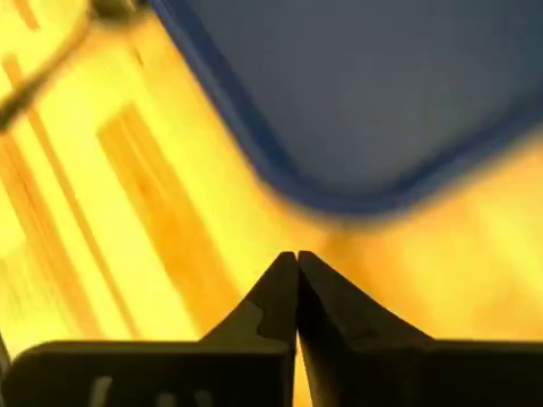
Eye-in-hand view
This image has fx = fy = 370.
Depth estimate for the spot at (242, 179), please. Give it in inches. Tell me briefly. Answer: About 9.2 inches.
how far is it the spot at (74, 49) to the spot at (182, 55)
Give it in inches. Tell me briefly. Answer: Approximately 4.0 inches.
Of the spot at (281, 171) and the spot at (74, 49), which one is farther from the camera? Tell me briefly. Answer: The spot at (74, 49) lies farther out.
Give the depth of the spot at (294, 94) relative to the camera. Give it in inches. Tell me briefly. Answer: Maybe 9.0 inches.
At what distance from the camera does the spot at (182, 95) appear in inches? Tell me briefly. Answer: About 9.9 inches from the camera.
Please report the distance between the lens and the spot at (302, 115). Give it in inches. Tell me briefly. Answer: Roughly 8.9 inches.
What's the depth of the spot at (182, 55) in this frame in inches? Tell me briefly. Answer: Looks like 9.7 inches.
